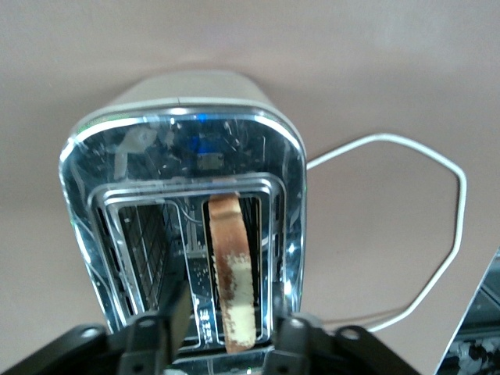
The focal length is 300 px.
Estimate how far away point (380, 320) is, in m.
0.55
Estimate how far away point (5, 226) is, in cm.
37.4
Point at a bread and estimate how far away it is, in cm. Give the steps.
Pixel: (230, 242)
Edges: (216, 275), (251, 271)
Span in the image = sqrt((251 - 216)**2 + (275 - 271)**2) = 35 px
Actual span ~ 2.1 cm
Distance = focal length * actual span / span in the image = 300 * 2.1 / 35 = 18.0 cm
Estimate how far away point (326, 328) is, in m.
0.54
